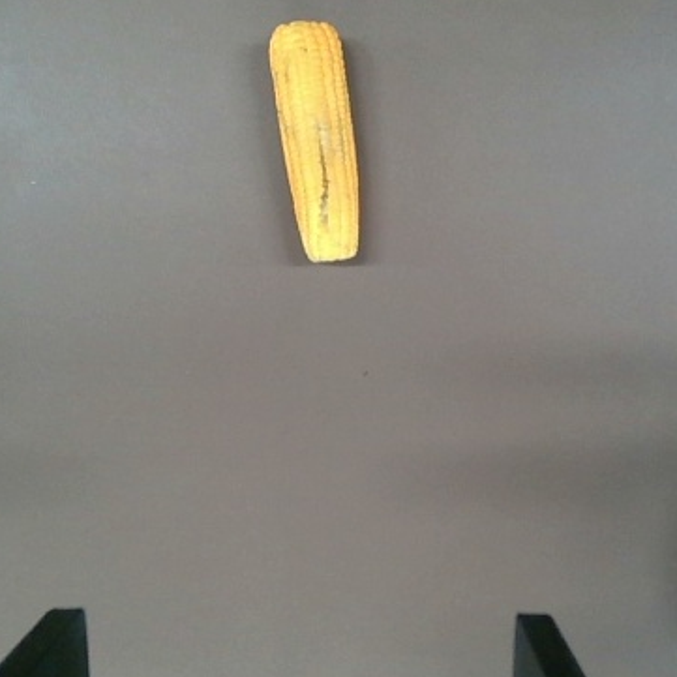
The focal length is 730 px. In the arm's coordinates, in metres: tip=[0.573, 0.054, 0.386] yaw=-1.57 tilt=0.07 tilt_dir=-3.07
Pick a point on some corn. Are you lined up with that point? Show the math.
Corn: pixel (306, 49)
Going straight down, the gripper lands at: (333, 349)
Error right in the picture ~ -0.012 m
Error up in the picture ~ 0.200 m
Picture right, in the arm's axes = (cos(yaw), sin(yaw)) = (cos(-1.57), sin(-1.57)) = (0.001, -1.000)
Picture up, in the arm's axes = (-sin(yaw), cos(yaw)) = (1.000, 0.001)
Move = error right * picture right + error up * picture up = -0.012 * (0.001, -1.000) + 0.200 * (1.000, 0.001) = (0.200, 0.012) m
New position = tip + move = (0.573, 0.054) + (0.200, 0.012) = (0.773, 0.066) m
Distance to move = sqrt(0.200**2 + 0.012**2) = 0.200 m
Lined up (within 0.02 m)? 0.200 >= 0.02, so no
